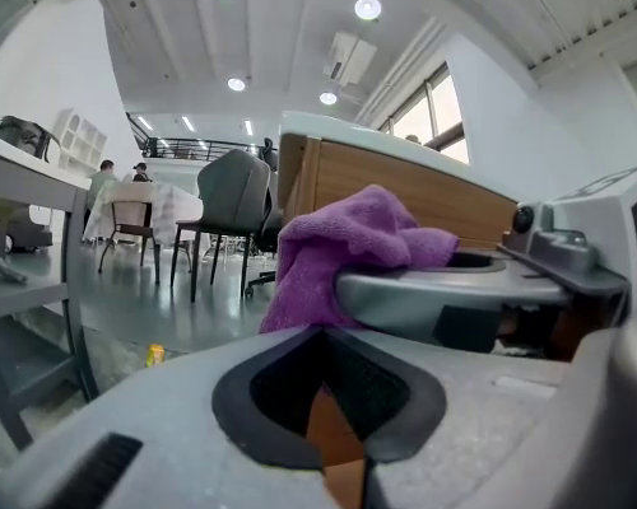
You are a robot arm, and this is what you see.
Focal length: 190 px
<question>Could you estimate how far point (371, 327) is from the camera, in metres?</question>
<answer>0.089</answer>
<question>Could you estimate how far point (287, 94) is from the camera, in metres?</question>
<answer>4.550</answer>
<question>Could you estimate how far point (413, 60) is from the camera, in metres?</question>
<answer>2.718</answer>
